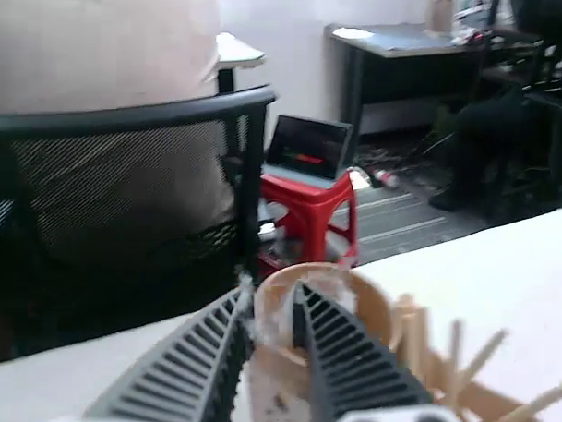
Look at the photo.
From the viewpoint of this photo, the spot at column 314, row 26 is 194.0 centimetres away.
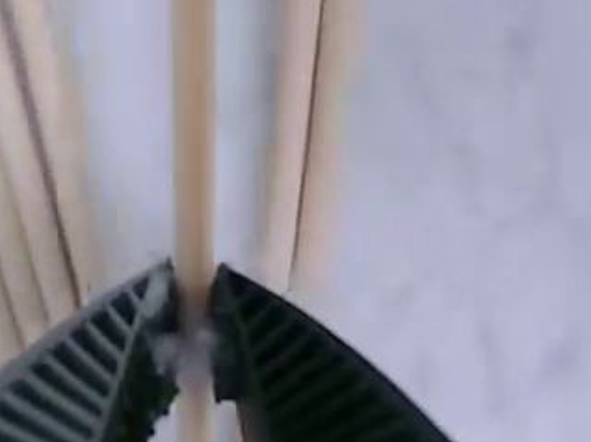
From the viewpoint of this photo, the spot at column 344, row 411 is 10.3 centimetres away.
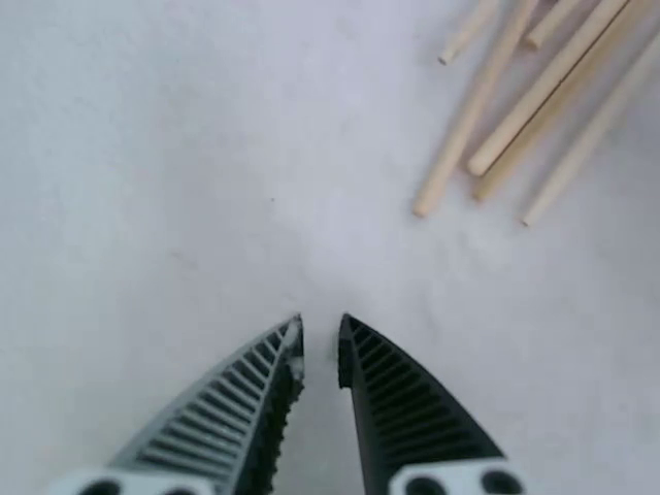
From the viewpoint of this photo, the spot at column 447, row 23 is 15.6 centimetres away.
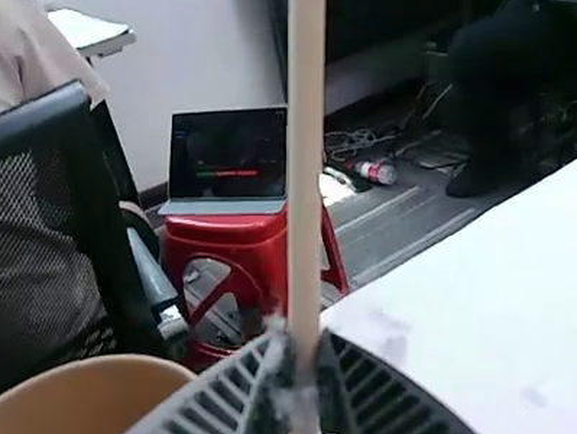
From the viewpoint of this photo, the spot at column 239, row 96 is 214.2 centimetres away.
